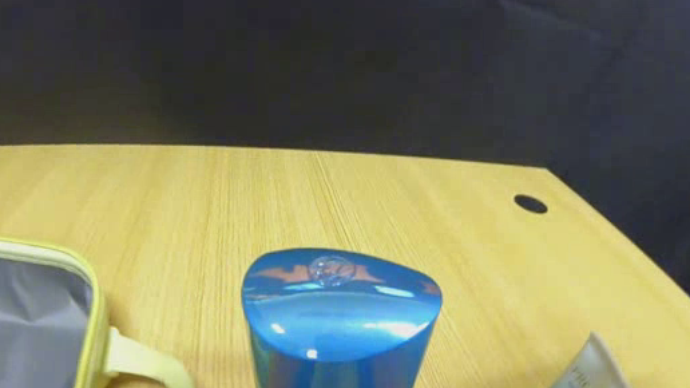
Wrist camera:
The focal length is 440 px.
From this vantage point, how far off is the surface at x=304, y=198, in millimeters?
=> 508
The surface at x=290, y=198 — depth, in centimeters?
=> 50.7
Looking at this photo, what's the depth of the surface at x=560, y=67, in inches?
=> 22.1
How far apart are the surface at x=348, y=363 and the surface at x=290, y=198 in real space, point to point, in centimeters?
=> 43.4
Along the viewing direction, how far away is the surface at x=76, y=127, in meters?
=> 0.522
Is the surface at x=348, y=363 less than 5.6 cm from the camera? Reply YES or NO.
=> NO
